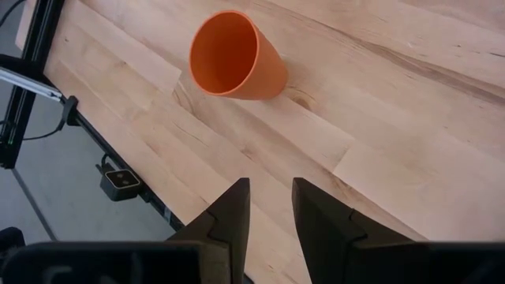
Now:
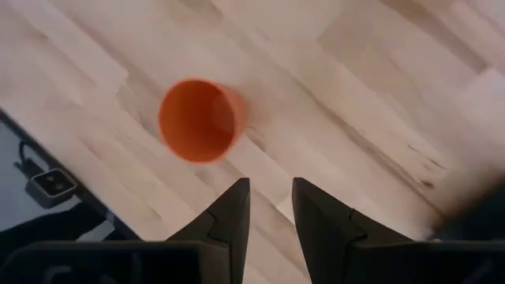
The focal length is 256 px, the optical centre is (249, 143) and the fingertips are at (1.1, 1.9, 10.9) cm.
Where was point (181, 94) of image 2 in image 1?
[211, 42]
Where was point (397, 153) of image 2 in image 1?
[476, 68]
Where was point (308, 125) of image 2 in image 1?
[352, 66]
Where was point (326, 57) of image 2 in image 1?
out of view
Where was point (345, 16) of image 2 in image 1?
out of view
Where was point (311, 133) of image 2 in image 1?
[356, 75]
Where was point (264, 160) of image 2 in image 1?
[311, 119]
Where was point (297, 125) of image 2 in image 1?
[339, 71]
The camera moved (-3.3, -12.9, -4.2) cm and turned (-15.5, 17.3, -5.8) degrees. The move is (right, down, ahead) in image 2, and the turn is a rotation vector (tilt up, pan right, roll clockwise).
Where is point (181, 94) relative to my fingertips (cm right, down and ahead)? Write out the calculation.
In image 1: (211, 42)
Lens distortion: small
Without the rotation = (211, 42) rotated by (15.5, -17.3, 5.8) degrees = (128, -76)
Shift in y = -76 − 94 = -170 px
Pixels from centre = -76 − 143 = -219 px
Depth = (focal length × move down − pixels from centre × move ahead) ÷ shift = (256 × (-12.9) − (-219) × (-4.2)) ÷ (-170) = (-3302.4 − 919.8) ÷ (-170) = -4222.2 ÷ (-170) = 24.8 cm
Right of the camera = (x − centre x) × depth ÷ focal length = (181 − 249) × 24.8 ÷ 256 = -6.6 cm
Down from the camera = (y − centre y) × depth ÷ focal length = (94 − 143) × 24.8 ÷ 256 = -4.7 cm
Offset = (right, down, depth) − fingertips = (-6.6, -4.7, 24.8) − (1.1, 1.9, 10.9) = (-7.7, -6.6, 13.9) cm
Is that point where the fingertips would close? no
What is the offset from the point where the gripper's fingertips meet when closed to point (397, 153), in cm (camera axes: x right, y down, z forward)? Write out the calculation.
In image 1: (476, 68)
Lens distortion: small
Without the rotation = (476, 68) rotated by (15.5, -17.3, 5.8) degrees = (387, 27)
Shift in y = 27 − 153 = -126 px
Pixels from centre = 27 − 143 = -116 px
Depth = (focal length × move down − pixels from centre × move ahead) ÷ shift = (256 × (-12.9) − (-116) × (-4.2)) ÷ (-126) = (-3302.4 − 487.2) ÷ (-126) = -3789.6 ÷ (-126) = 30.1 cm
Right of the camera ≈ 17.6 cm
Down from the camera ≈ 1.2 cm
Offset = (right, down, depth) − fingertips = (17.6, 1.2, 30.1) − (1.1, 1.9, 10.9) = (16.5, -0.7, 19.2) cm
Is that point where the fingertips would close? no
